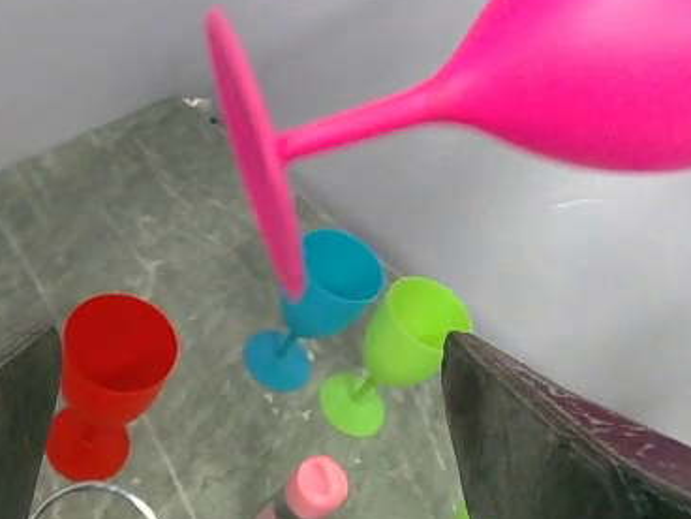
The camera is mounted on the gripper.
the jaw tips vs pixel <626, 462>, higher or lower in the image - Higher.
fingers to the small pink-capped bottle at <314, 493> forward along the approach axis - 0.132 metres.
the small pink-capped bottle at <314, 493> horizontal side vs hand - Right.
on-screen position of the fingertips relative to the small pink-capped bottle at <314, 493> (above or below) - Above.
